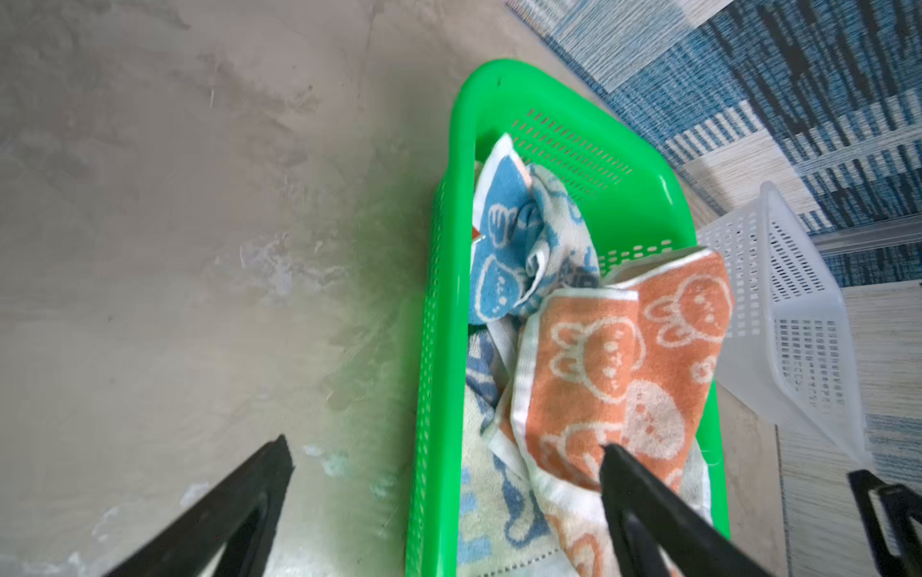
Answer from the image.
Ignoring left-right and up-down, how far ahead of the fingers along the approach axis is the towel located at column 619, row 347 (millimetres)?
103
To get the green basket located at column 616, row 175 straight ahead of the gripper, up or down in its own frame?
up
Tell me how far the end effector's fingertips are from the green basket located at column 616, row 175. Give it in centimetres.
29.3
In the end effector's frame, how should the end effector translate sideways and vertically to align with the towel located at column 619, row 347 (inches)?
right 4.5, down 1.6
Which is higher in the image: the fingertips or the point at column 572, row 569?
the fingertips
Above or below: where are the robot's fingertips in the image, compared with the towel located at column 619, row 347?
below
